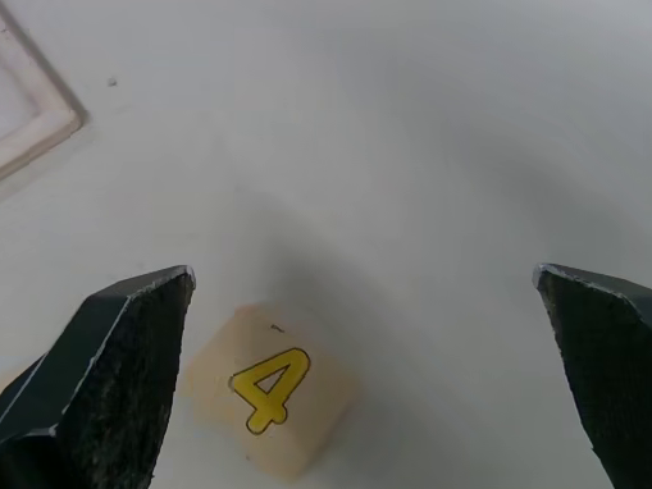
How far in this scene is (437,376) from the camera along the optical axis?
0.12 meters

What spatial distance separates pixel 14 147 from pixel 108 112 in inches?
1.15

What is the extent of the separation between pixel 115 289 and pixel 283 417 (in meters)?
0.06

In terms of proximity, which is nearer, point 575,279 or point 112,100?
point 575,279

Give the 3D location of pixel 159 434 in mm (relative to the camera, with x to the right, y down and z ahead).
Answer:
(-27, 30, 79)

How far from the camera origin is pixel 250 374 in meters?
0.12

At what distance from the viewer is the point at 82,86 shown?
0.509 ft

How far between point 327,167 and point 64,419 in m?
0.10

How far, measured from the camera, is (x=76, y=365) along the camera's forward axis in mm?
61

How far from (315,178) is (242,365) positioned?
2.15 inches

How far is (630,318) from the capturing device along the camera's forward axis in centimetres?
7.3

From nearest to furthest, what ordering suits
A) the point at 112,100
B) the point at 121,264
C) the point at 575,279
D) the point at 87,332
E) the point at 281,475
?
1. the point at 87,332
2. the point at 575,279
3. the point at 281,475
4. the point at 121,264
5. the point at 112,100

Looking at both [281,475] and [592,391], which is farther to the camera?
[281,475]

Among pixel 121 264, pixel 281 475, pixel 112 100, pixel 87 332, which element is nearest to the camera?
pixel 87 332

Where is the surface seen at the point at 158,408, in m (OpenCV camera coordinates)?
(-0.027, 0.026, 0.079)

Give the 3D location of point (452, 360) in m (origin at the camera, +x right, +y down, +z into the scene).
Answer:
(0.030, 0.027, 0.119)

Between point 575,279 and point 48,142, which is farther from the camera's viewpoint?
point 48,142

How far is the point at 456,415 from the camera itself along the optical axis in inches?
4.44

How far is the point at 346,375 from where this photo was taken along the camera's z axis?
0.12 metres

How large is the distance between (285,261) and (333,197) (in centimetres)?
2.3

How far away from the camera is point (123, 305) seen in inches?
2.77

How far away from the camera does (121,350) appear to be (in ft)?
0.22

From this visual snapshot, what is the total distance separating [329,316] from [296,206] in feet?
0.11
